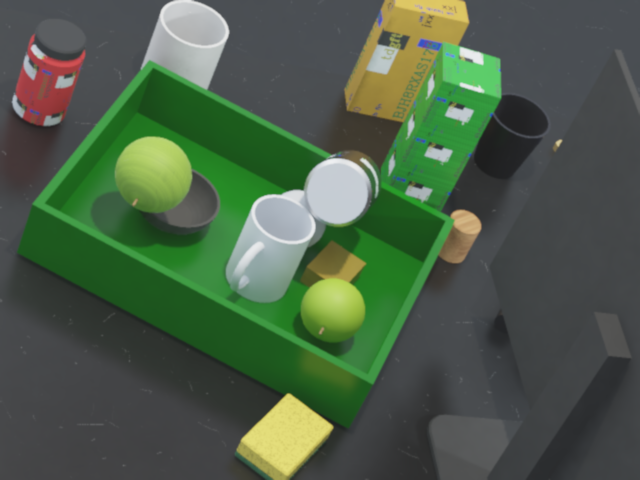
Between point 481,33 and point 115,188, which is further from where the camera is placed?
point 481,33

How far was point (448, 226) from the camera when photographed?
84.52 inches

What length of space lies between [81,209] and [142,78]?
0.179 meters

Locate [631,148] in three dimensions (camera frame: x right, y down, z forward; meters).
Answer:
(0.304, -0.089, 1.832)

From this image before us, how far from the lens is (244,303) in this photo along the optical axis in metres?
2.057

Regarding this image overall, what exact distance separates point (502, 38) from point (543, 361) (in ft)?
7.577

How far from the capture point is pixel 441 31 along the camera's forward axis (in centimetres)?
227.2

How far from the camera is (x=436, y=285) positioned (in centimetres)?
218.5

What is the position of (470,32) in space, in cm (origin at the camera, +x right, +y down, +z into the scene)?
(33.3, -46.0, 416.0)

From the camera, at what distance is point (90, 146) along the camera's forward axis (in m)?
2.044

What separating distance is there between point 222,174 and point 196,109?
0.081 metres

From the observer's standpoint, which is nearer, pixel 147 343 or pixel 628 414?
pixel 628 414

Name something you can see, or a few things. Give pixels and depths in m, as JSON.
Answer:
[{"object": "box", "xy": [402, 54], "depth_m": 2.294}, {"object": "jar", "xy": [49, 72], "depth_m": 2.087}]

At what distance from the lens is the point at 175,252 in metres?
2.076

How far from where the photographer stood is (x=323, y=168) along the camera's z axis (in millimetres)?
2030

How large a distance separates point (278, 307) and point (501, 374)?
267 millimetres

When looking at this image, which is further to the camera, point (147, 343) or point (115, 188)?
point (115, 188)

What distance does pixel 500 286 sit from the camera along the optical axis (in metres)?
2.073
